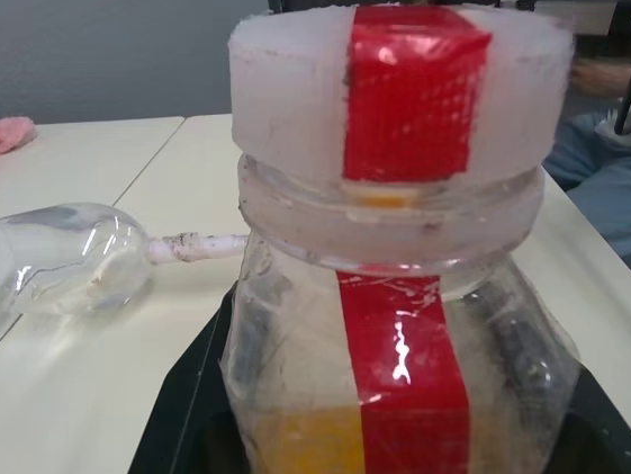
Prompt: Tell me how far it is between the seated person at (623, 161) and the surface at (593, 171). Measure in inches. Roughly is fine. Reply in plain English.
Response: A string stretched from the seated person at (623, 161) to the surface at (593, 171) would measure 3 inches.

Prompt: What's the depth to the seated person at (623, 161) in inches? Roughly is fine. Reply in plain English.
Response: The distance from the camera to the seated person at (623, 161) is 35 inches.

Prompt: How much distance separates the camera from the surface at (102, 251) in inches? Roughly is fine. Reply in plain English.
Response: Along the camera's viewing axis, the surface at (102, 251) is 11 inches out.

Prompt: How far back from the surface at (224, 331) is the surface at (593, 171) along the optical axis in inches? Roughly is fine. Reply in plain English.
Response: The range offset of the surface at (593, 171) beyond the surface at (224, 331) is 35 inches.

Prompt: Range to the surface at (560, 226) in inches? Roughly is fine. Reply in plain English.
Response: From the viewpoint of this photo, the surface at (560, 226) is 13 inches away.

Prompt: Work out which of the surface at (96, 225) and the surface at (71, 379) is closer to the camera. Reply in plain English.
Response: Between the surface at (96, 225) and the surface at (71, 379), the one closer to the camera is the surface at (71, 379).

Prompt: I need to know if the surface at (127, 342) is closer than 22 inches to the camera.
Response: yes

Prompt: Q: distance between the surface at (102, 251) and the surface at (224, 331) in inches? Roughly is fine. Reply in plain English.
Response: The actual distance between the surface at (102, 251) and the surface at (224, 331) is close to 9 inches.

